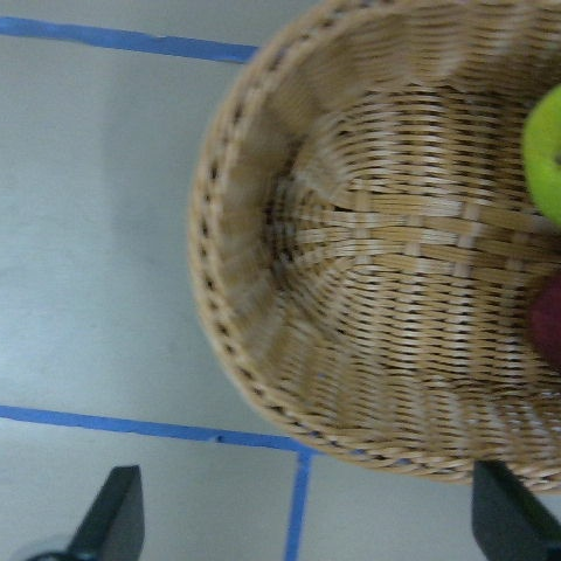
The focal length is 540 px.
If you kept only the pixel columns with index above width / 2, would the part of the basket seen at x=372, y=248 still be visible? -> yes
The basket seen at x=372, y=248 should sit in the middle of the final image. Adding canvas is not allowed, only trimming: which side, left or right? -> left
